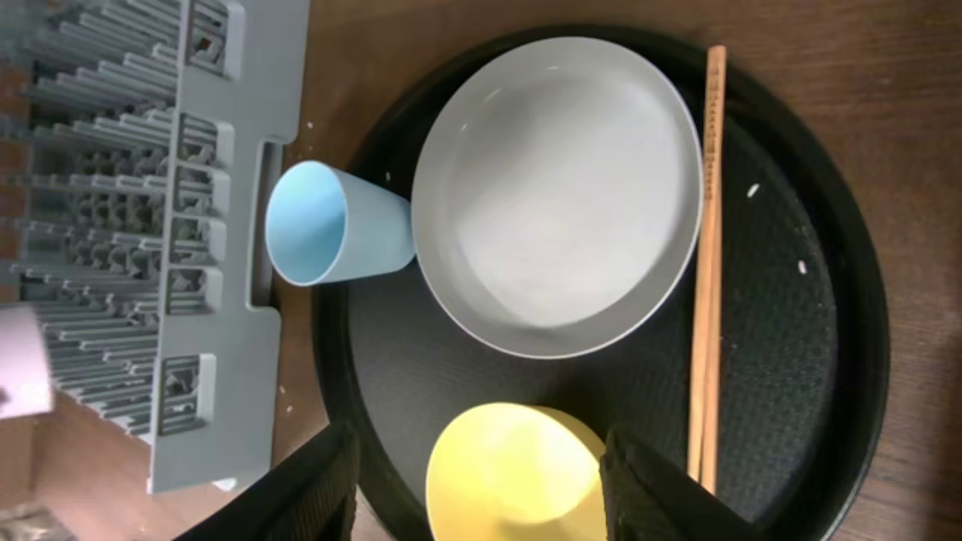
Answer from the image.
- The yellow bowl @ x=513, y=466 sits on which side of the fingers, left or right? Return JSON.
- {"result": "right"}
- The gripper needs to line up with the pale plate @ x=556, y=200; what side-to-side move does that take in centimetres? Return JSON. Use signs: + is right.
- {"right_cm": 4.8}
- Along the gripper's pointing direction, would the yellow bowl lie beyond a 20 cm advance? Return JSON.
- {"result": false}
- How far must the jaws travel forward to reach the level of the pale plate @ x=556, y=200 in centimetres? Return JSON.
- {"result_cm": 22.1}
